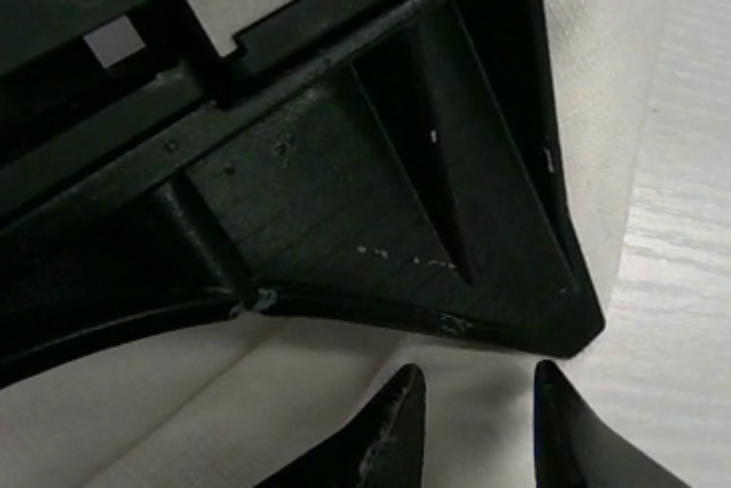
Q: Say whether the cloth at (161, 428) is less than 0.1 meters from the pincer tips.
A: yep
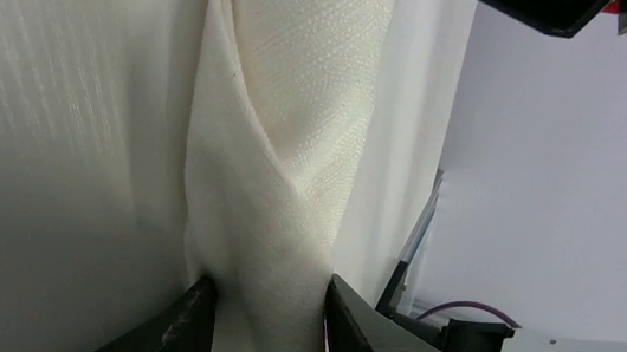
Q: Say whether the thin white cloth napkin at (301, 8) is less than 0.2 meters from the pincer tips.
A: yep
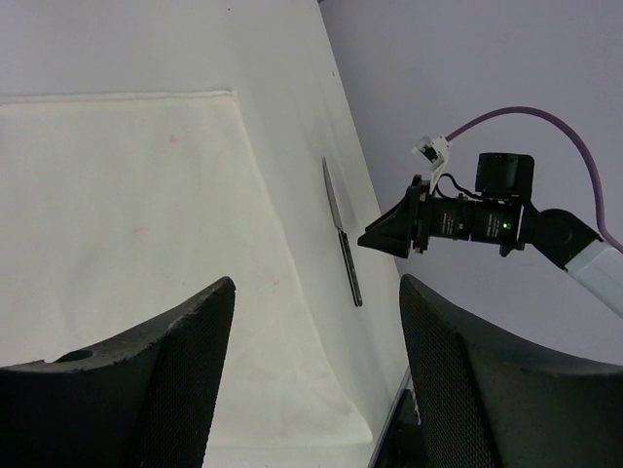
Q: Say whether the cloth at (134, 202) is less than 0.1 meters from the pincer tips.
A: nope
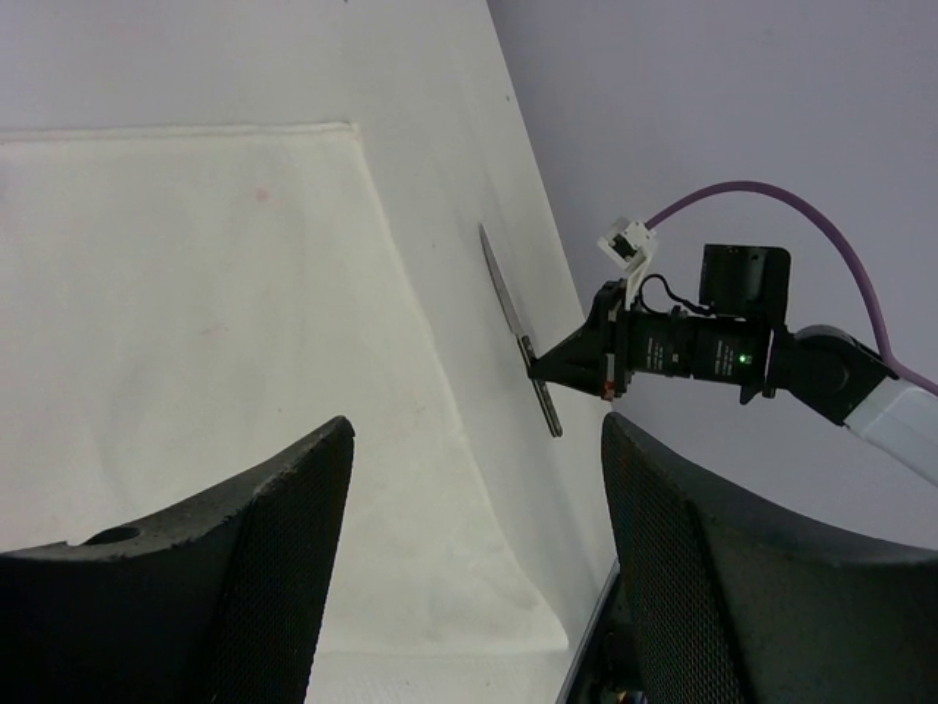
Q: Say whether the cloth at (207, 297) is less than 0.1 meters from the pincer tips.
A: nope
